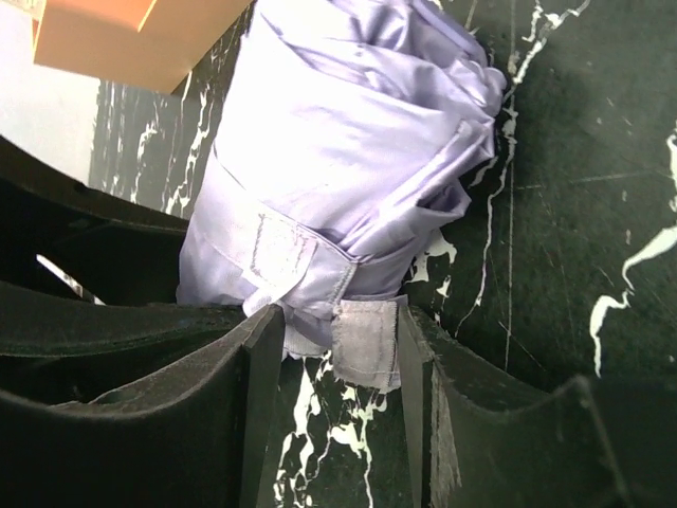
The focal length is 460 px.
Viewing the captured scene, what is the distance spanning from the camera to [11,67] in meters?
0.598

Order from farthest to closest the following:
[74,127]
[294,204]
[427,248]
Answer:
1. [74,127]
2. [427,248]
3. [294,204]

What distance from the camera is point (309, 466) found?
20.1 cm

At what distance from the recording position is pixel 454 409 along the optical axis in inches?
2.61

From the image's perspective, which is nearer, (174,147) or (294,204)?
(294,204)

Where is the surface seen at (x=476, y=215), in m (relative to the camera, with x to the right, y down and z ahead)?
(0.041, -0.011, 0.133)

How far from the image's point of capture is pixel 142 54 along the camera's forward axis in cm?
30.4

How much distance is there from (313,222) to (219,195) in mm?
37

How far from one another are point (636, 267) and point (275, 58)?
9.7cm

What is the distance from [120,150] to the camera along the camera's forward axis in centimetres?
49.9

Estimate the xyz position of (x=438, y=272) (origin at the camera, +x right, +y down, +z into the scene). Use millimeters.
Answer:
(32, 6, 144)

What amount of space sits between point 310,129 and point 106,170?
20.61 inches

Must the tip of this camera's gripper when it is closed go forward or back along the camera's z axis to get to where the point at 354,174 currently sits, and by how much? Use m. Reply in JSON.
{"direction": "back", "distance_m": 0.035}

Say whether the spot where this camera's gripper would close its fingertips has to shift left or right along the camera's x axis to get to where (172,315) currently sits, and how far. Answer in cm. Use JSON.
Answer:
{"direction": "left", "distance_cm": 5.5}

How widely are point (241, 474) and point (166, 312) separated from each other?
0.241ft

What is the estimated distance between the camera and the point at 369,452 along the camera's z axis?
0.168 meters

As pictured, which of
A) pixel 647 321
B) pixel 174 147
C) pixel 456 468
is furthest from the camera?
pixel 174 147

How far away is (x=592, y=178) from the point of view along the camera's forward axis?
4.18 inches

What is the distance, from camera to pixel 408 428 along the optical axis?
12.0 centimetres

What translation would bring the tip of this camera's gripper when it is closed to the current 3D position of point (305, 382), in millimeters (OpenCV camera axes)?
(-15, 38, 55)

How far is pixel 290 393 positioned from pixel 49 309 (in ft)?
0.368

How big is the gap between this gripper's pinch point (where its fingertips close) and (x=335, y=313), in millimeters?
7

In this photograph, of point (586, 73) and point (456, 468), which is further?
point (586, 73)

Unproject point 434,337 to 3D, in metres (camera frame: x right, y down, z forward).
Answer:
(0.023, 0.020, 0.108)

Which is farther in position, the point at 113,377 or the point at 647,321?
the point at 113,377

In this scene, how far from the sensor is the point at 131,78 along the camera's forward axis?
1.107 ft

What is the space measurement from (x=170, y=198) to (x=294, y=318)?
246mm
